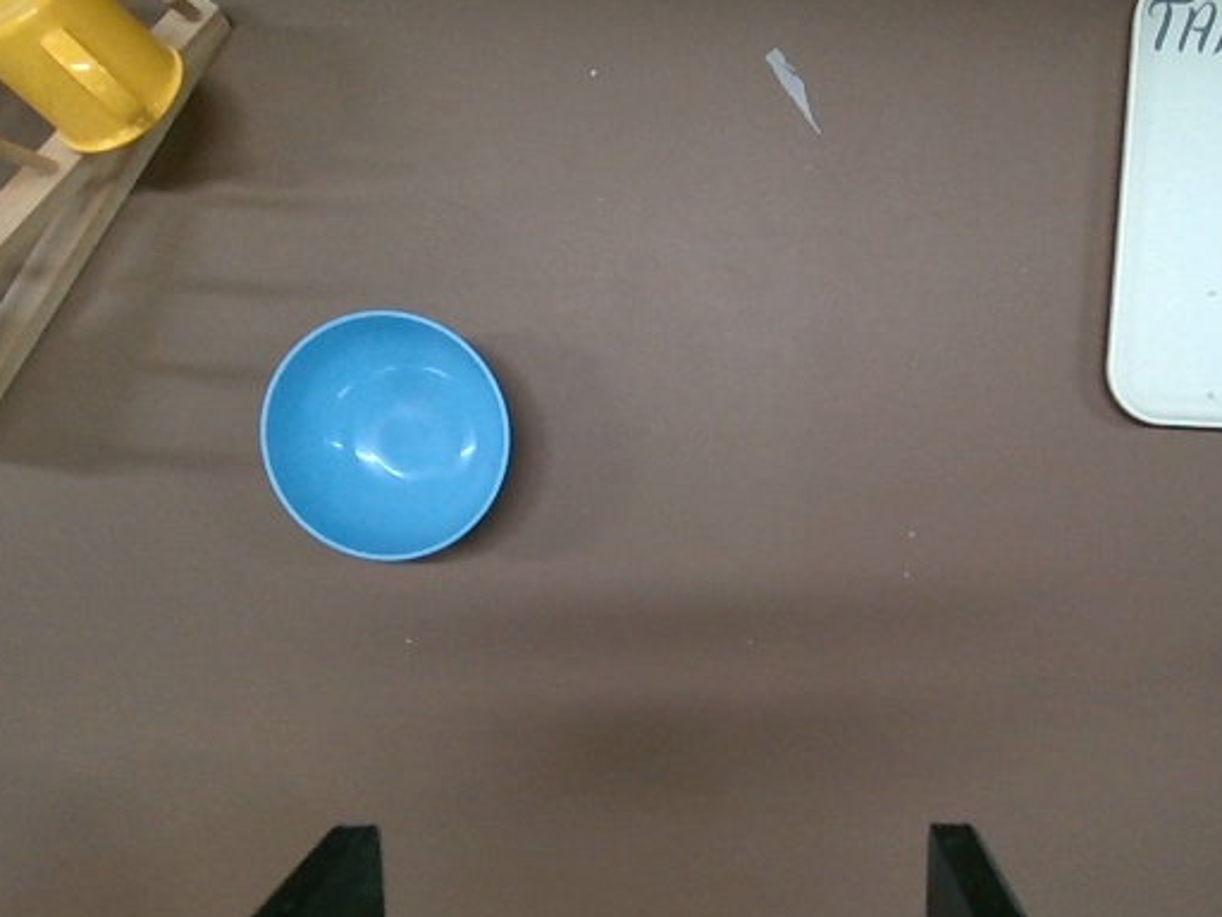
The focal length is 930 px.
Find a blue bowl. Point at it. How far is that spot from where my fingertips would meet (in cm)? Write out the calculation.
Where the fingertips would meet: pixel (658, 844), depth ≈ 16.4 cm
Blue bowl: pixel (383, 431), depth ≈ 53.3 cm
Forward = object depth - fingertip depth = 53.3 - 16.4 = 36.9 cm
Right of the fingertips ≈ -18.2 cm
Down from the fingertips ≈ -9.9 cm
Distance = √(forward² + right² + down²) = √(36.9² + (-18.2)² + (-9.9)²) = 42.3 cm
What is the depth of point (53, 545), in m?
0.553
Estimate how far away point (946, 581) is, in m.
0.558
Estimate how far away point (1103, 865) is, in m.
0.572
